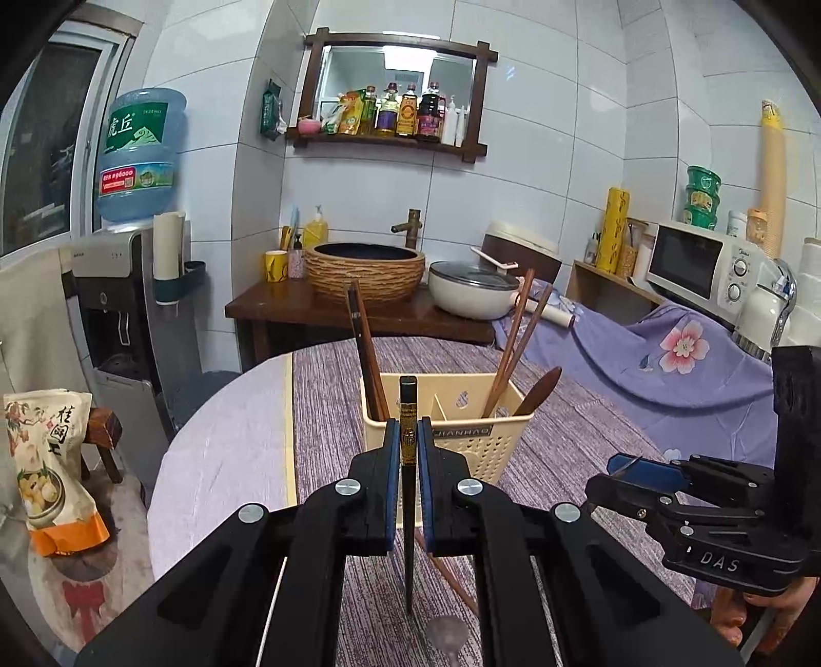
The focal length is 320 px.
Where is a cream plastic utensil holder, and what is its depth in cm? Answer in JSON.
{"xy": [464, 442], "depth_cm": 24.3}
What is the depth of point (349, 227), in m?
1.163
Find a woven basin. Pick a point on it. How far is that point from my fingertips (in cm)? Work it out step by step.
Where the fingertips would meet: at (409, 427), depth: about 13.1 cm
Woven basin: at (367, 269), depth: about 81.6 cm
Ahead = object depth - fingertip depth = 81.6 - 13.1 = 68.5 cm
Right of the fingertips: about -11.4 cm
Down from the fingertips: about -23.6 cm
Distance = sqrt(ahead^2 + right^2 + down^2) = sqrt(68.5^2 + (-11.4)^2 + (-23.6)^2) = 73.3 cm
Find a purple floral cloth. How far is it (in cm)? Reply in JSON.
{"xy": [678, 359], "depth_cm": 61.2}
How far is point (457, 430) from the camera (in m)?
0.235
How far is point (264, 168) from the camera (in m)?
0.876
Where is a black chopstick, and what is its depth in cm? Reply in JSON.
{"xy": [408, 462], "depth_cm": 11.4}
